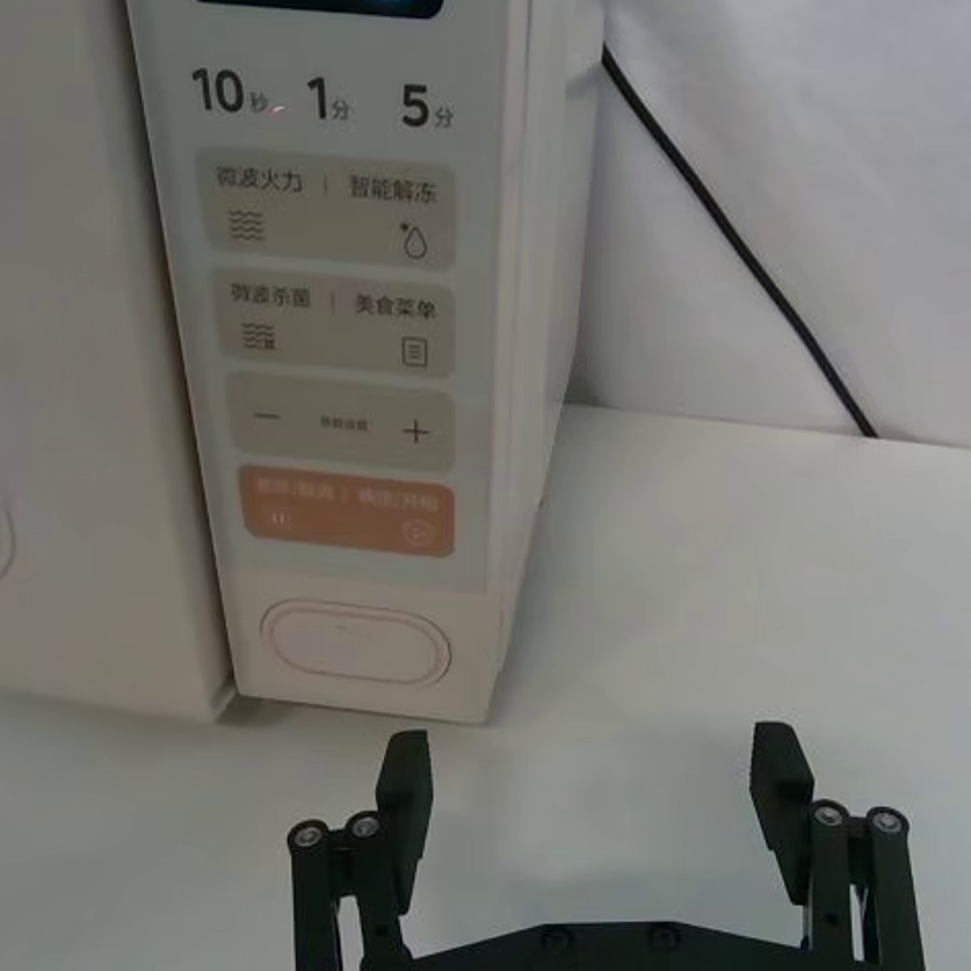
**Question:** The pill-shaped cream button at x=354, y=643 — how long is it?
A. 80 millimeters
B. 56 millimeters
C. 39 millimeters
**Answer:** B. 56 millimeters

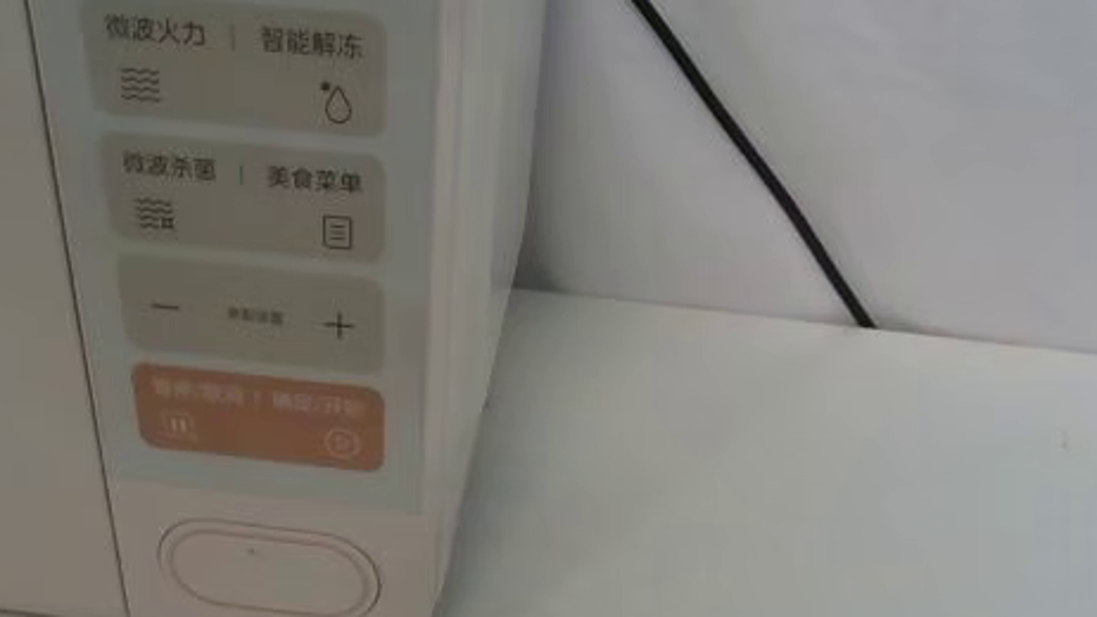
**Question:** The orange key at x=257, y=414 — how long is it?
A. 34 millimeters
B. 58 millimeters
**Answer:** B. 58 millimeters

